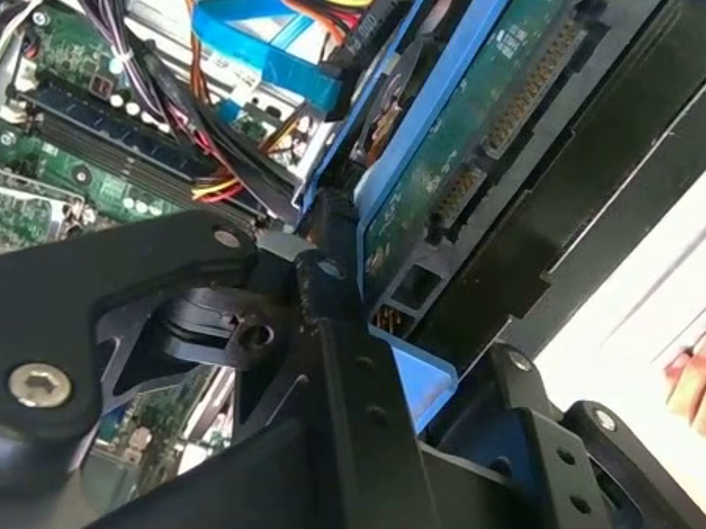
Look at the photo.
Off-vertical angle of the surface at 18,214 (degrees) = 89°
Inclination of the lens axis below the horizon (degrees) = 61°
